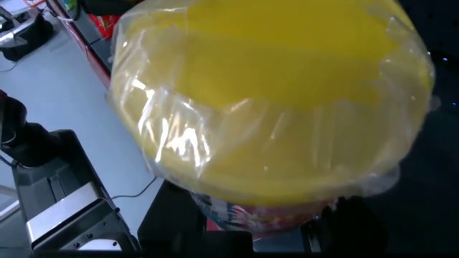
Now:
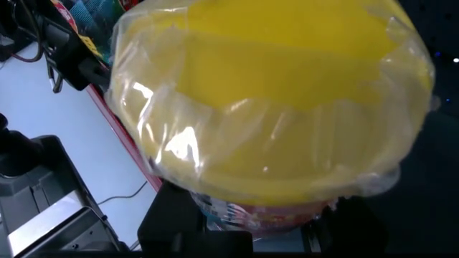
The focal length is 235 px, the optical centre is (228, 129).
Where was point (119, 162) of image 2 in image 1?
[125, 161]
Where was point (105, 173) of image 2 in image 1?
[111, 172]
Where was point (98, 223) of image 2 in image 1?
[111, 215]
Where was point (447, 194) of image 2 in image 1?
[453, 189]
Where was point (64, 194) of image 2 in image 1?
[80, 185]
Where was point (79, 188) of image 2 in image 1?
[94, 180]
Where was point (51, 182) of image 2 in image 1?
[67, 174]
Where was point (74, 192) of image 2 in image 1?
[89, 184]
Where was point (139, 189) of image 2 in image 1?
[145, 188]
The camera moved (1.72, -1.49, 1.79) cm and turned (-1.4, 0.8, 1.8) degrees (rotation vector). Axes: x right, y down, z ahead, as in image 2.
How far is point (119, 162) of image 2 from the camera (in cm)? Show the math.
Same point in image 1: (125, 161)
Lens distortion: small
With the camera's turn undone = (125, 161) rotated by (1.4, -0.8, -1.8) degrees = (122, 159)
Parallax in x = 122 − 119 = 3 px, too small to triangulate
Depth ≈ 143.0 cm
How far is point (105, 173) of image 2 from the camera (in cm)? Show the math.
Same point in image 1: (111, 172)
Lens distortion: small
With the camera's turn undone = (111, 172) rotated by (1.4, -0.8, -1.8) degrees = (109, 170)
Parallax in x = 109 − 105 = 4 px, too small to triangulate
Depth ≈ 141.8 cm
